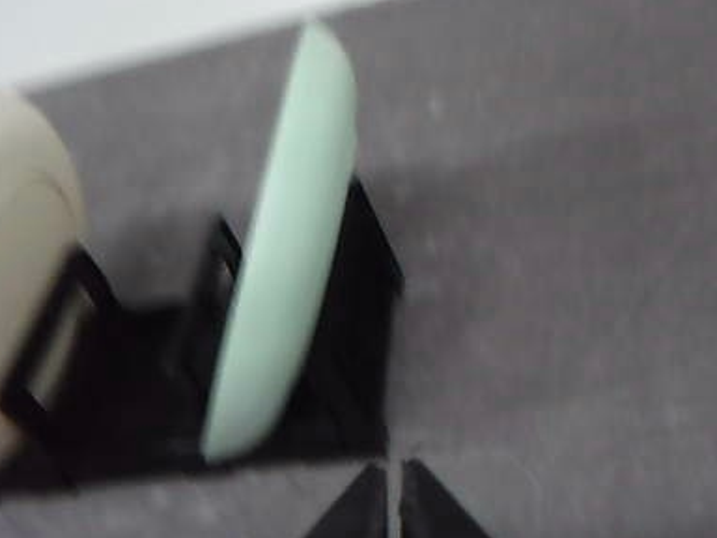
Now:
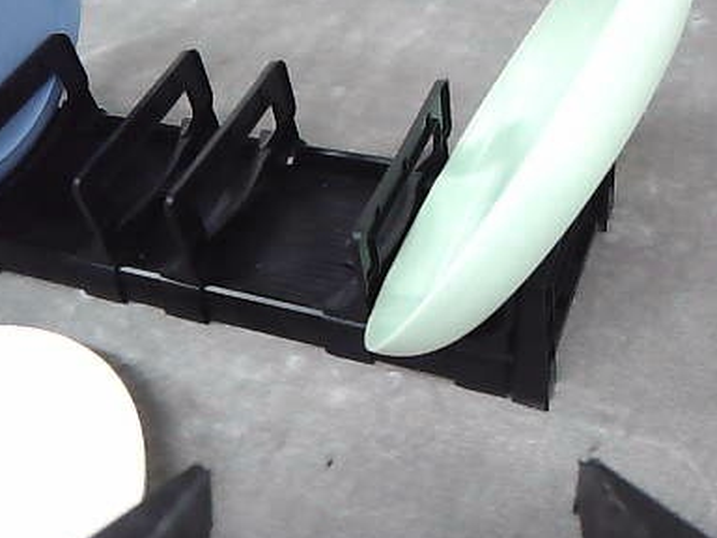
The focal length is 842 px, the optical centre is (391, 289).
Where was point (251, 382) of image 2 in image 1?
[126, 528]
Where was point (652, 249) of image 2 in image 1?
[442, 297]
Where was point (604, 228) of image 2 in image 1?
[399, 293]
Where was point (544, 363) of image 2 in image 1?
[365, 419]
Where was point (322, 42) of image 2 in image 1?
[129, 217]
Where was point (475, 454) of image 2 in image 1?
hidden
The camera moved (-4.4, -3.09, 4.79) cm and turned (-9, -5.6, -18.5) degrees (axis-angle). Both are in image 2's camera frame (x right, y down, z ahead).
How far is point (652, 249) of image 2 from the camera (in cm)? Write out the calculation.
In image 1: (442, 297)
Lens distortion: small
With the camera's turn undone = (442, 297) rotated by (9, 5.6, 18.5) degrees = (541, 195)
Shift in x = 541 - 652 = -111 px
Pixels from centre = 541 - 391 = 150 px
Depth = (focal length * move right - pixels from centre * move ahead) / shift = (842 * (-4.4) - 150 * 4.79) / (-111) = (-3704.8 - 718.5) / (-111) = -4423.3 / (-111) = 39.8 cm
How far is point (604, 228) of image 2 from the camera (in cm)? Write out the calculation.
In image 1: (399, 293)
Lens distortion: small
With the camera's turn undone = (399, 293) rotated by (9, 5.6, 18.5) degrees = (501, 177)
Shift in x = 501 - 604 = -103 px
Pixels from centre = 501 - 391 = 110 px
Depth = (focal length * move right - pixels from centre * move ahead) / shift = (842 * (-4.4) - 110 * 4.79) / (-103) = (-3704.8 - 526.9) / (-103) = -4231.7 / (-103) = 41.1 cm
